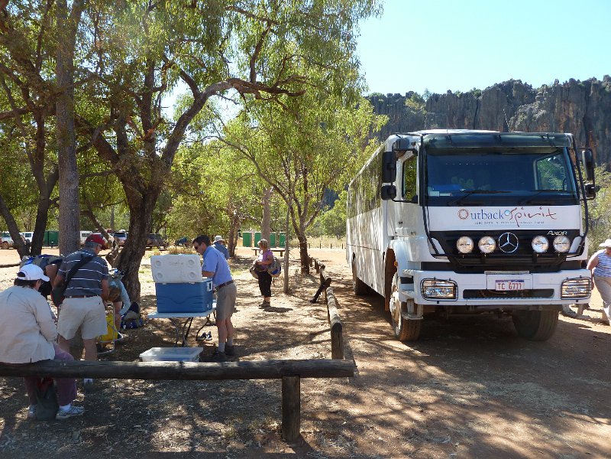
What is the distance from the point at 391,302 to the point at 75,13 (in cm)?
667

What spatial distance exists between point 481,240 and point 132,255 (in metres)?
6.71

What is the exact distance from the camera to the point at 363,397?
5.64 meters

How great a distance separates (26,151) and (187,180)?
5228 mm

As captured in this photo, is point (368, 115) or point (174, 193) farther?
point (368, 115)

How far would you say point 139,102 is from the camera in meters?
10.5

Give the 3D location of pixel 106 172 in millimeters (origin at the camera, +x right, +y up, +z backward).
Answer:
(-3520, 1007, -9102)

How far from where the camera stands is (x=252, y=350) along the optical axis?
7914mm

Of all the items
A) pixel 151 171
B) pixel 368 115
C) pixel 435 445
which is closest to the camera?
pixel 435 445

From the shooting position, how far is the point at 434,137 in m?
7.34

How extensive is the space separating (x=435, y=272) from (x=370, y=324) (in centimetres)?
365

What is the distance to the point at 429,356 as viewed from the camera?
7469 millimetres

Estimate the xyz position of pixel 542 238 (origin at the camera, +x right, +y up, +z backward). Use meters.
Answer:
(3.12, -0.12, -6.77)

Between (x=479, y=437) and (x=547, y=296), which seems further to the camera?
(x=547, y=296)

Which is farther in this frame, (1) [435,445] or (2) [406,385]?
(2) [406,385]

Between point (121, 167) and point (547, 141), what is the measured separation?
7.01 metres

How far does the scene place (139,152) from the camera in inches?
396

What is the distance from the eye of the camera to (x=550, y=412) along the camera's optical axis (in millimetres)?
5094

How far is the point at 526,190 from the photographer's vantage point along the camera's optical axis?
7.02m

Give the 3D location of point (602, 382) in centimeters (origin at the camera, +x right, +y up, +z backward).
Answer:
(358, -183, -619)

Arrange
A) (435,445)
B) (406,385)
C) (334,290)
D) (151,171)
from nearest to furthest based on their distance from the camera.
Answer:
(435,445) → (406,385) → (151,171) → (334,290)

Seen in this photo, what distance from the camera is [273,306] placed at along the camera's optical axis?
1272cm

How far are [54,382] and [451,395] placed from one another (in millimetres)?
4126
